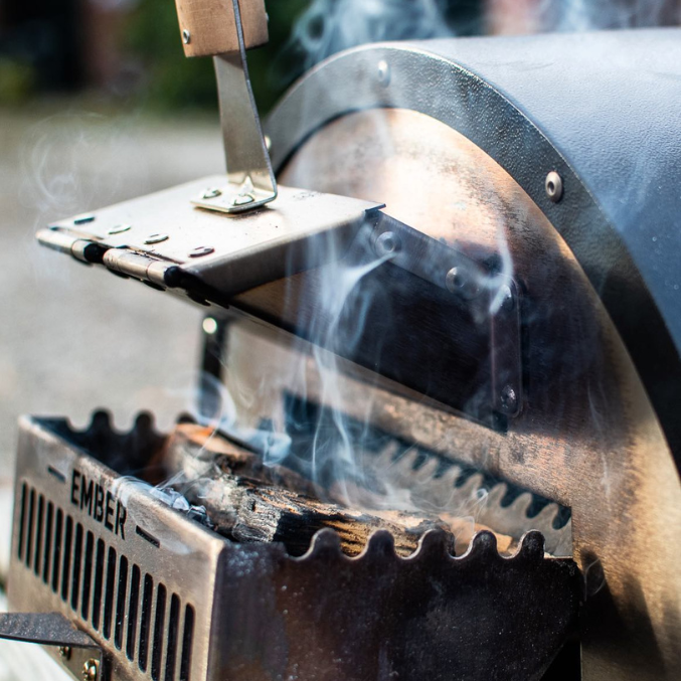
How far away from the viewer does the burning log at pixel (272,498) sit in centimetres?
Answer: 60.2
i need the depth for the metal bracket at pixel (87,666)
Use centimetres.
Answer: 61.6
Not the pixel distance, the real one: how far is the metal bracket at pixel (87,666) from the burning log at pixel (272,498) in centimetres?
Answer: 10.3
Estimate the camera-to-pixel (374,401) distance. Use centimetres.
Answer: 69.9
